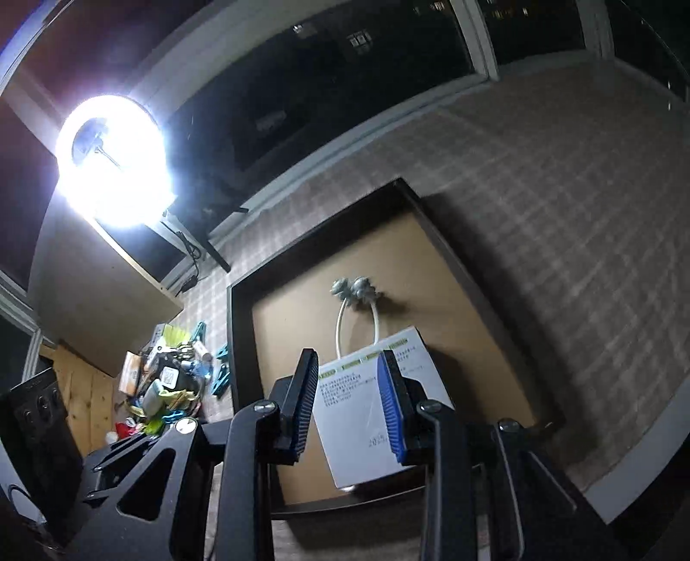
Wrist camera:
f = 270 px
Pixel 299,124 appears at a camera distance of 49.4 cm.
The range from the camera to pixel 475,190 is 33.2 cm.
When pixel 229,480 and pixel 357,288 are compared by distance to the camera, the closer is pixel 229,480.
The camera's distance to pixel 139,332 comes out to 56.7 cm.
